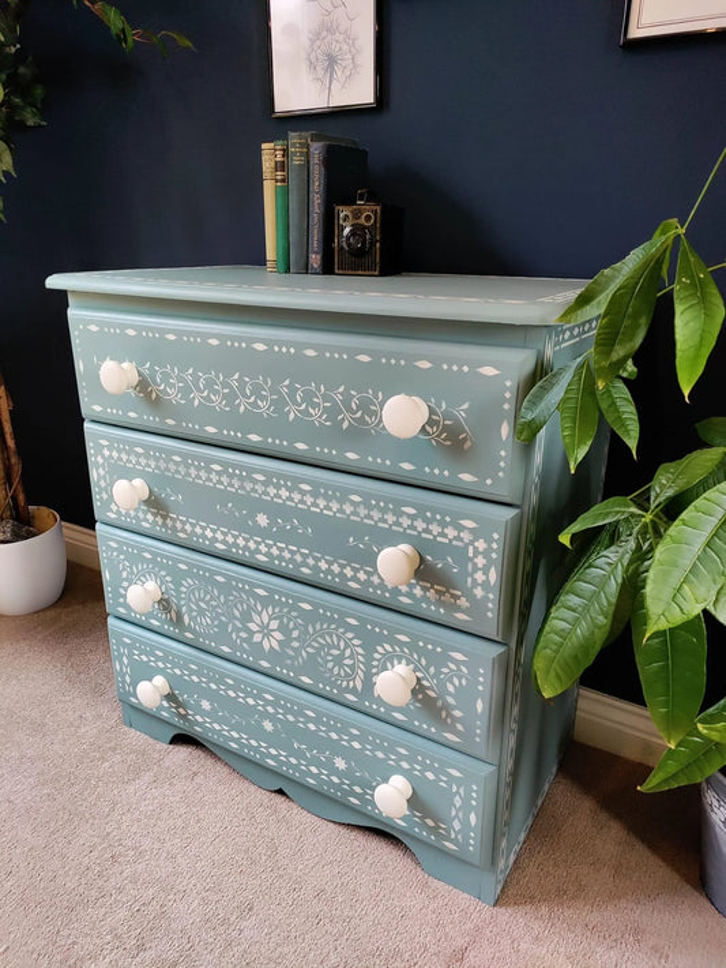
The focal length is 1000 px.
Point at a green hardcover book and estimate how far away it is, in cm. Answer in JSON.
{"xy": [303, 190], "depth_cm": 147.4}
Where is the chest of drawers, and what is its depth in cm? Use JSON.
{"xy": [337, 535], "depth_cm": 126.7}
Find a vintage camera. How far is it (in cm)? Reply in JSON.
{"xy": [368, 237], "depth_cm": 144.4}
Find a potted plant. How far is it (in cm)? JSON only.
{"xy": [653, 520], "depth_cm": 110.8}
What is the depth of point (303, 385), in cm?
123.0
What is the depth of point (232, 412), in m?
1.301
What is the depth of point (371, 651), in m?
1.296
